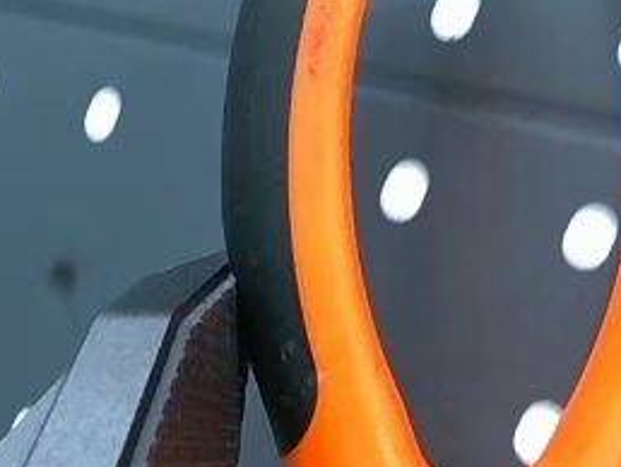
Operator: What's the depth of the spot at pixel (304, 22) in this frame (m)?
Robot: Approx. 0.088 metres
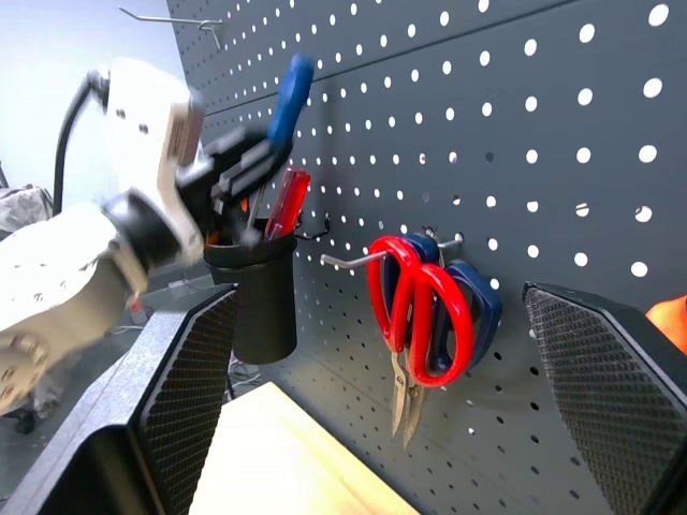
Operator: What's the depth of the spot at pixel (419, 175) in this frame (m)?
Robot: Approx. 0.247 metres
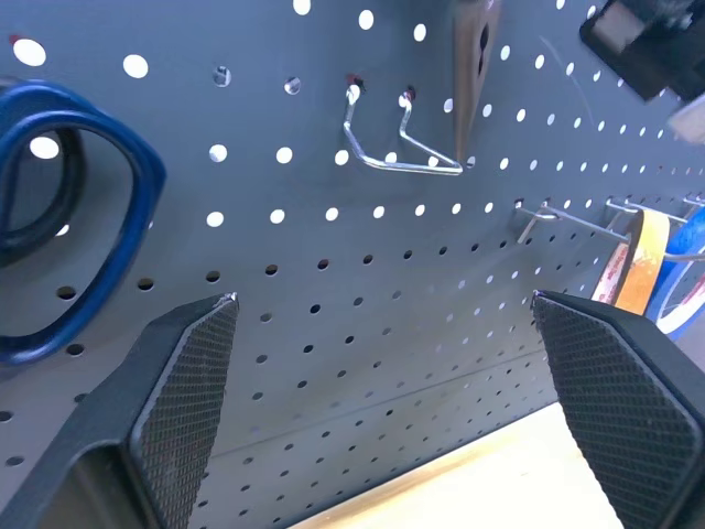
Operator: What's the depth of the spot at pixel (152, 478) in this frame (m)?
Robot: Approx. 0.061 metres
